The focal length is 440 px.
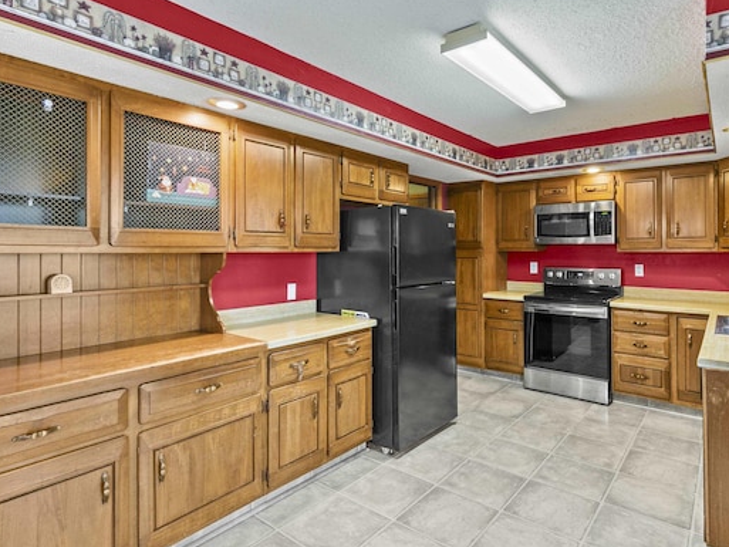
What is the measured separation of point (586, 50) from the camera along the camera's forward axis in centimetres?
238

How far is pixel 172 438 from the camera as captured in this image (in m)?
2.09

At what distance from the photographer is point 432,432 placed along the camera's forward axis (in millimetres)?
3374

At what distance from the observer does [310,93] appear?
262 cm

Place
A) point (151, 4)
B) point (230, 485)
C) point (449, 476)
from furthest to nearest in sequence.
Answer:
point (449, 476) → point (230, 485) → point (151, 4)

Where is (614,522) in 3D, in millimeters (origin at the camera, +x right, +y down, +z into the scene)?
(1314, 1306, 2195)

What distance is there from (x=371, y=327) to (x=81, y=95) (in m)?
2.02

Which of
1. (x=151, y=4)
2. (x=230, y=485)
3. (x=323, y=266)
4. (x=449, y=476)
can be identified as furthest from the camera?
(x=323, y=266)

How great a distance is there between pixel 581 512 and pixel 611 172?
3199 mm

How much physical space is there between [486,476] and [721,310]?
2483mm

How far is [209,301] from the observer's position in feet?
8.87

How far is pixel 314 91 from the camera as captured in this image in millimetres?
2647

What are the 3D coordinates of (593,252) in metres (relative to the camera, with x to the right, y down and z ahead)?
(2.46, -0.23, 4.58)

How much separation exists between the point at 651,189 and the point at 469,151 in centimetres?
173

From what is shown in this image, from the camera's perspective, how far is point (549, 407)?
12.7 ft

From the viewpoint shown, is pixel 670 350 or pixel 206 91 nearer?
pixel 206 91

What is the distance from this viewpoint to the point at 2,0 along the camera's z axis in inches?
63.3

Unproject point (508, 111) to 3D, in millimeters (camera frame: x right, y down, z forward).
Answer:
(1115, -1250, 3375)

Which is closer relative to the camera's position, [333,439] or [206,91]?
[206,91]

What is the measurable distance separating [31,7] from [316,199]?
5.52ft

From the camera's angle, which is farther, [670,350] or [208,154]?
[670,350]

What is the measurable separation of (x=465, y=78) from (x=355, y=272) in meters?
1.48

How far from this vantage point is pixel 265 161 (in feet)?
9.04
